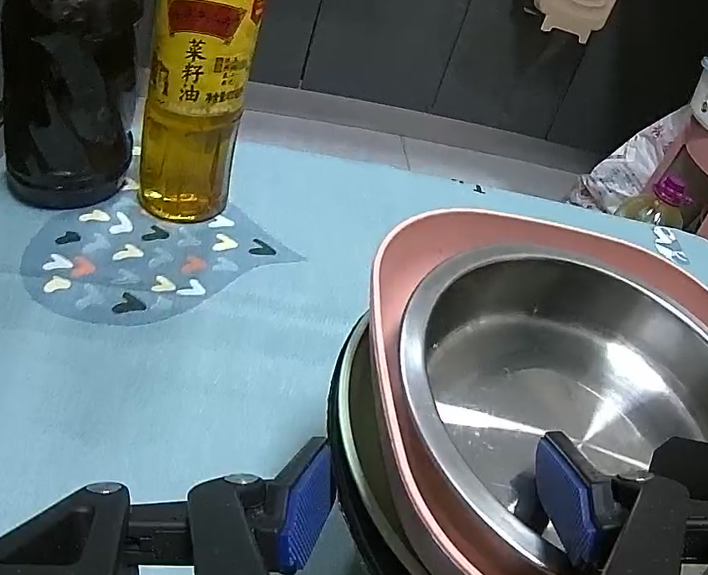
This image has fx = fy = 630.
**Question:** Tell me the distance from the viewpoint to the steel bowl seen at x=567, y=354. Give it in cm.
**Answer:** 20.3 centimetres.

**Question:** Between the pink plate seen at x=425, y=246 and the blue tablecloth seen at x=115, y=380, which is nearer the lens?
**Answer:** The pink plate.

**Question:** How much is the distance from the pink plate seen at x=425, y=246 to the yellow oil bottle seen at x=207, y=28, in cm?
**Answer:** 17.0 centimetres.

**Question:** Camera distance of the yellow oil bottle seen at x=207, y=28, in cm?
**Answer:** 27.9 centimetres.

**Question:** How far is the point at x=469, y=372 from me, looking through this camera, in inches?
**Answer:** 7.5 inches.

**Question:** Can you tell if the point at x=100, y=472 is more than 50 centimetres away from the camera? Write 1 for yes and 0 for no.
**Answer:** 0

